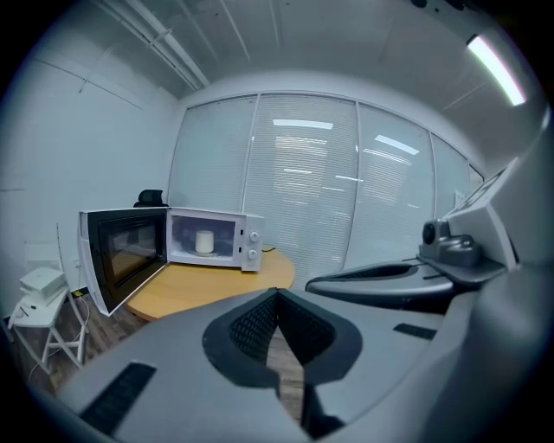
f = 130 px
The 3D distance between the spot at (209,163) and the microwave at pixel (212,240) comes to 1.18 m.
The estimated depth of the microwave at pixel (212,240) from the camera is 0.59 m.
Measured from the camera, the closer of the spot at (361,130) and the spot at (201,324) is the spot at (201,324).
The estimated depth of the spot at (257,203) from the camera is 1.28 m.
